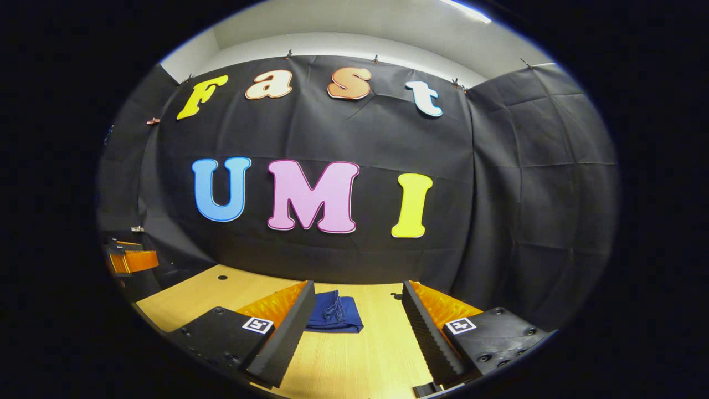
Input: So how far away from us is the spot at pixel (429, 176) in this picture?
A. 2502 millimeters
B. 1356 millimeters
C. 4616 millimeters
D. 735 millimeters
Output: D. 735 millimeters
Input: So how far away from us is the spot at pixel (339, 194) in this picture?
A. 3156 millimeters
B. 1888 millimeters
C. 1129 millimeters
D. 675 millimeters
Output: D. 675 millimeters
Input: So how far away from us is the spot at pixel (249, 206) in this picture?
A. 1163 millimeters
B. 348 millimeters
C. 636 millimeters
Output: C. 636 millimeters
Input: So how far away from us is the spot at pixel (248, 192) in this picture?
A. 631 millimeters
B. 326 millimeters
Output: A. 631 millimeters
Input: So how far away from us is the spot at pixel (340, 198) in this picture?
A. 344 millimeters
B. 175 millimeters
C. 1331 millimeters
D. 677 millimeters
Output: D. 677 millimeters
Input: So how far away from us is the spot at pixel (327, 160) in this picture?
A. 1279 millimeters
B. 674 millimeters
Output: B. 674 millimeters
